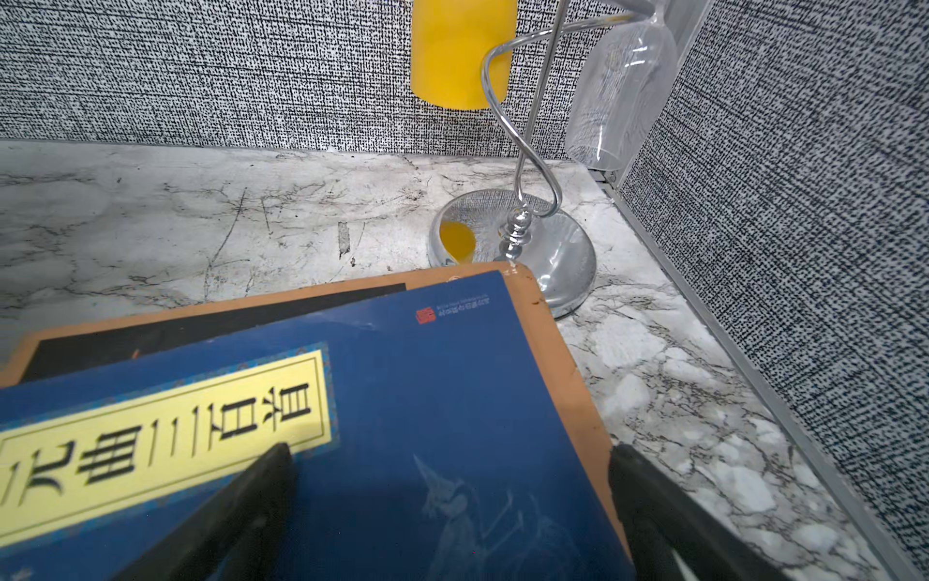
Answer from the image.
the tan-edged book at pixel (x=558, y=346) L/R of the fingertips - Right
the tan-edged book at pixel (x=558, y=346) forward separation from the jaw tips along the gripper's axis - 4 centimeters
